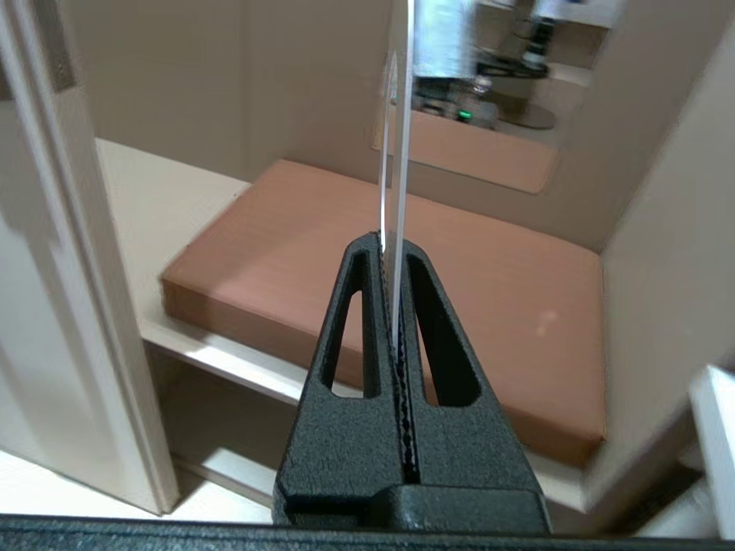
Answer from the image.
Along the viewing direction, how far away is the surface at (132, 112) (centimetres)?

117.1 centimetres

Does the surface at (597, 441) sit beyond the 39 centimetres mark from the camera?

Yes

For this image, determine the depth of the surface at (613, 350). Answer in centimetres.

77.0 centimetres

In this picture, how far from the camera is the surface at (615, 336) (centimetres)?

77.4 centimetres

